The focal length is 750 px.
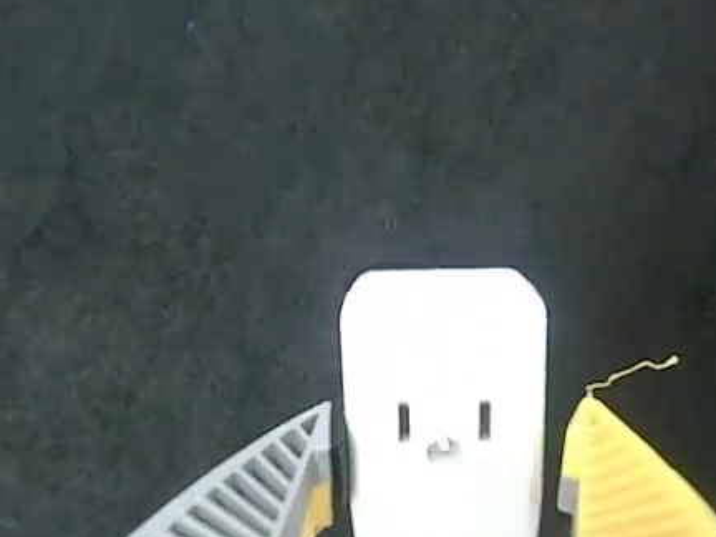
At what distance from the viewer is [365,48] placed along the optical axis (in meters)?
0.120

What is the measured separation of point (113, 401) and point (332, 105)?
0.063 meters

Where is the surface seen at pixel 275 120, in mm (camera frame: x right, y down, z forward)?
(-13, -24, 122)

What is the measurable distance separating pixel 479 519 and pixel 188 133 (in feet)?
0.248

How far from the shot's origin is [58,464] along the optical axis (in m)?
0.133

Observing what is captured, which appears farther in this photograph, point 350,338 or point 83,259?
point 83,259

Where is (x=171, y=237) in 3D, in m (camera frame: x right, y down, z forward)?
(-0.031, -0.005, 0.126)

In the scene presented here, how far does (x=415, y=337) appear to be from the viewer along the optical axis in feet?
0.342

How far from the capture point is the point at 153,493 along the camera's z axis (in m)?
0.133

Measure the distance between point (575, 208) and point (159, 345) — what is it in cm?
7.3

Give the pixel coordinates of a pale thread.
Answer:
(630, 370)

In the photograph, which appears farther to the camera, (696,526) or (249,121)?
(249,121)

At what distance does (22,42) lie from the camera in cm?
12.3

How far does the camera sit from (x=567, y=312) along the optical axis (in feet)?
0.406

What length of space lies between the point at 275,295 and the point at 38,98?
49 millimetres

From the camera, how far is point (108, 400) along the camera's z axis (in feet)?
0.429

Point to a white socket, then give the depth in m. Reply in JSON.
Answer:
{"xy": [443, 368], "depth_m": 0.105}

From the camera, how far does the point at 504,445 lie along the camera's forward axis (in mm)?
107
